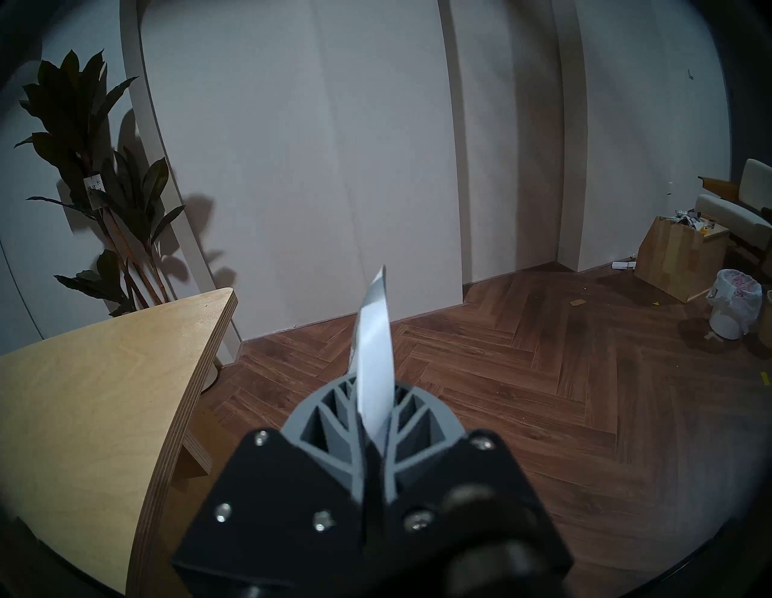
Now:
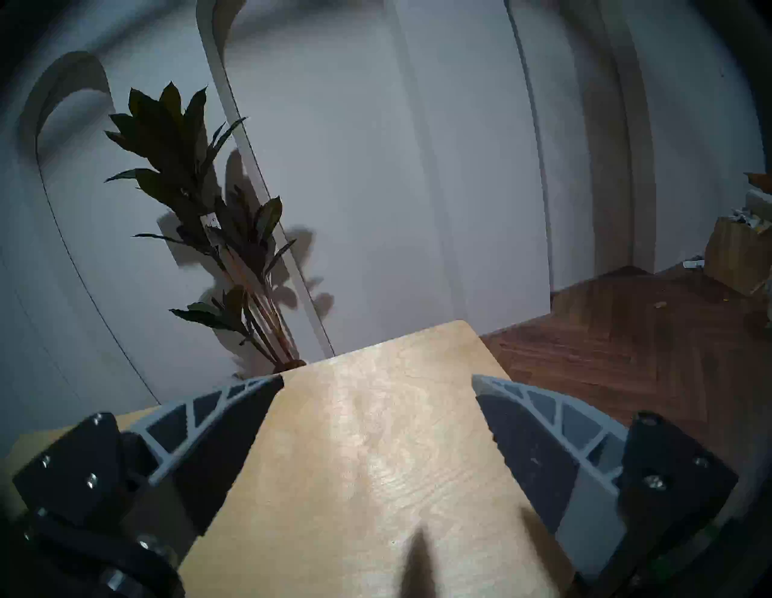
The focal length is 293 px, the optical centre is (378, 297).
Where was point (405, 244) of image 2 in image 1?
[314, 222]
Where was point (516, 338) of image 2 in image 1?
[422, 327]
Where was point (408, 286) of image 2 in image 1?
[318, 267]
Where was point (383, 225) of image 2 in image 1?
[290, 198]
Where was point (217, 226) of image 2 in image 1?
[101, 188]
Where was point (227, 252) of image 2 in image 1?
[110, 216]
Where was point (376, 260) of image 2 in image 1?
[282, 236]
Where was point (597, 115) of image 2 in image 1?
[531, 102]
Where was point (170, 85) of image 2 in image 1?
[71, 52]
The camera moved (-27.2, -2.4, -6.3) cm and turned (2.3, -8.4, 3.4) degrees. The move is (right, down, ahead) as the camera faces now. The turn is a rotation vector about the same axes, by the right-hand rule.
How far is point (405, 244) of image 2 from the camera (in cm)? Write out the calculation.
Match in image 1: (314, 222)
Lens distortion: small
Corrected for the turn = (314, 222) rotated by (-2.3, 8.4, -3.4) degrees = (354, 238)
Parallax in x = 354 - 405 = -51 px
Pixels from centre = 354 - 378 = -24 px
Depth = (focal length * move right - pixels from centre * move ahead) / parallax = (293 * (-27.2) - (-24) * (-6.3)) / (-51) = (-7969.6 - 151.2) / (-51) = -8120.8 / (-51) = 159.2 cm
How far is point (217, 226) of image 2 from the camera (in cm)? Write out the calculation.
Match in image 1: (101, 188)
Lens distortion: too large to triangulate
Estimated depth ≈ 113.1 cm
